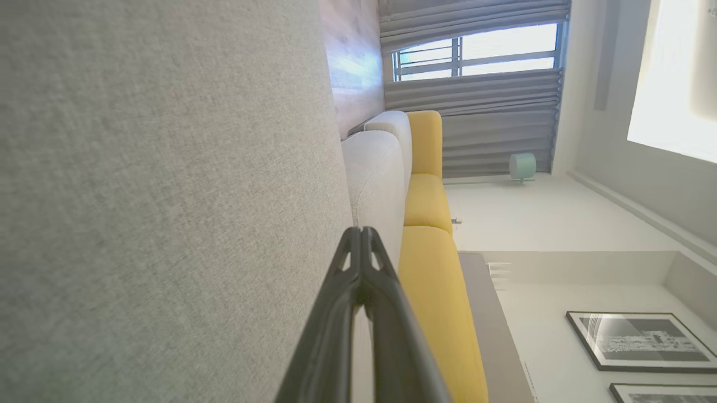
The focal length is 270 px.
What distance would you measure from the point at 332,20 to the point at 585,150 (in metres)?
3.173

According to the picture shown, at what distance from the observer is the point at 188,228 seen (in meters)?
0.130

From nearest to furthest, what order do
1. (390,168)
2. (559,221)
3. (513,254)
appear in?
(390,168) < (513,254) < (559,221)

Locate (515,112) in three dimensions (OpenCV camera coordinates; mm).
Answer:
(1879, -1204, 3225)

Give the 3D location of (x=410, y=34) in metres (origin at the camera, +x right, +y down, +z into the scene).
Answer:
(0.607, -2.073, 3.130)

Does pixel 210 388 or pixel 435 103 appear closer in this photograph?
pixel 210 388

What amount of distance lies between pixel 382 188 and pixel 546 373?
135.9 centimetres

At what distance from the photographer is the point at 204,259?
0.455 feet

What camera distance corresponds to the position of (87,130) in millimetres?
92

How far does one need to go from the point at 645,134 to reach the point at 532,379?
2368 millimetres

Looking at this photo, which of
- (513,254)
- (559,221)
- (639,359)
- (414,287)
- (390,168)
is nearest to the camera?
(390,168)

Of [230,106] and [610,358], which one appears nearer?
[230,106]

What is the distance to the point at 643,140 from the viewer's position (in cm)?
222.4

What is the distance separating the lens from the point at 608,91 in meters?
2.643

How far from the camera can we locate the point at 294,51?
246 millimetres

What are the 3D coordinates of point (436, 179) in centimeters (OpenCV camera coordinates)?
(73.6, -31.7, 259.6)

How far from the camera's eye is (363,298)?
0.248ft

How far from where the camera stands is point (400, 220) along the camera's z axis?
126.1cm

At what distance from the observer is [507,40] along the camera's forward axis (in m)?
3.058

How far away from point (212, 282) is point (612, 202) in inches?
130.85

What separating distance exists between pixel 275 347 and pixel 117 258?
0.127 meters

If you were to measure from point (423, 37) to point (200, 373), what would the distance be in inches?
147.75

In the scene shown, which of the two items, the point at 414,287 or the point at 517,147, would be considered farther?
the point at 517,147
